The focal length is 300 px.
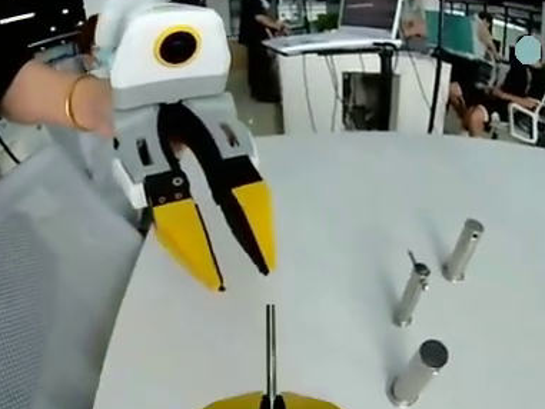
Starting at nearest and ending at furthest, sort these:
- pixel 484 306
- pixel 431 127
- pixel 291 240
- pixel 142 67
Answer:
pixel 142 67 < pixel 484 306 < pixel 291 240 < pixel 431 127

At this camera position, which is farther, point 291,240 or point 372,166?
point 372,166

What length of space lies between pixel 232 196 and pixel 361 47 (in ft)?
1.810

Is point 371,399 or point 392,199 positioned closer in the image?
point 371,399

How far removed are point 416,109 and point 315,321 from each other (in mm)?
2057

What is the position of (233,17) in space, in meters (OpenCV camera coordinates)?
(-0.512, -2.797, 3.841)

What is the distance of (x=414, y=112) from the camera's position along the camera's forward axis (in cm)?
189.9

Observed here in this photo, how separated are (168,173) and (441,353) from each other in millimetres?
181

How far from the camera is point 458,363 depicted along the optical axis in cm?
18.6

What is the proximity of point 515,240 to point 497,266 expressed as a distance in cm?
7.3

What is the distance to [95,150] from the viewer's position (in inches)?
30.40

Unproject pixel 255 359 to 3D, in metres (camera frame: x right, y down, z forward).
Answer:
(-0.012, 0.119, 0.211)

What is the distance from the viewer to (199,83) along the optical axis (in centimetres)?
18.2

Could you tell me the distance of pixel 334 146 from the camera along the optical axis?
514 mm

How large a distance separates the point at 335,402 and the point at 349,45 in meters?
0.603

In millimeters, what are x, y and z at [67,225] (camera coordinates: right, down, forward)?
(-219, 13, 272)

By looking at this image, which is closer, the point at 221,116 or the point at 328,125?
the point at 221,116

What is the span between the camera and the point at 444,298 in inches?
9.50

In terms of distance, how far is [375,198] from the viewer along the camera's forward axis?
37.9cm

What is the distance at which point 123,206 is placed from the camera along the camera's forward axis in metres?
0.796

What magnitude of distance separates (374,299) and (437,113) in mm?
2092

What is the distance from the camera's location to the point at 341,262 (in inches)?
11.42

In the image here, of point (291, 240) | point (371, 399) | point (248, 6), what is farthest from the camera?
point (248, 6)
